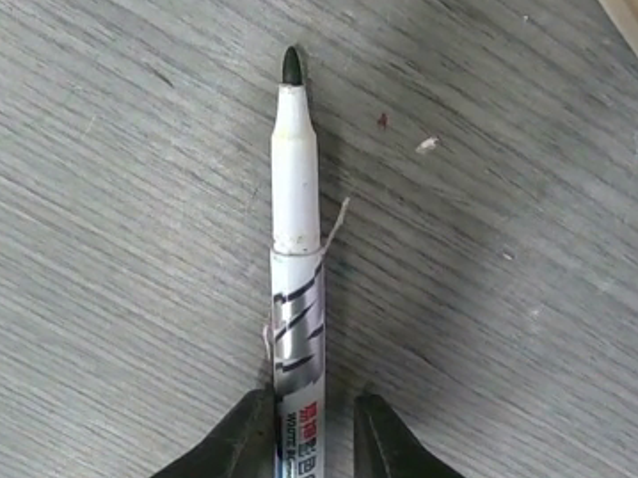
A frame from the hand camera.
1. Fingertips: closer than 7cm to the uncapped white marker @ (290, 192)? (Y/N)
Y
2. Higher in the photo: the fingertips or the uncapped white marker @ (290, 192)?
the uncapped white marker @ (290, 192)
